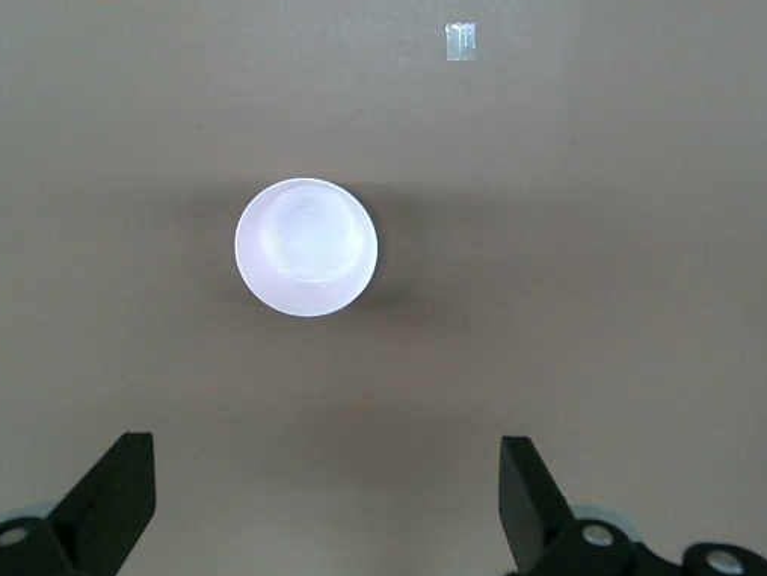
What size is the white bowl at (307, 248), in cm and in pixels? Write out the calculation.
Physical size ~ 12.2 cm
Edge pixels: (236, 247), (376, 247)
Apparent size = 376 - 236 = 140 px
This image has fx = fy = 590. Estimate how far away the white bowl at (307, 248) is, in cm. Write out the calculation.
Depth = focal length * physical size / apparent size = 590 * 12.2 / 140 = 51.4 cm
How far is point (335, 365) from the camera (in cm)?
56.6
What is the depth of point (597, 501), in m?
0.594
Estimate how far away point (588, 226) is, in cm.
52.8
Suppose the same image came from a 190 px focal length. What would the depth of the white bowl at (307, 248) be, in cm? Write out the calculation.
Depth = focal length * physical size / apparent size = 190 * 12.2 / 140 = 16.6 cm
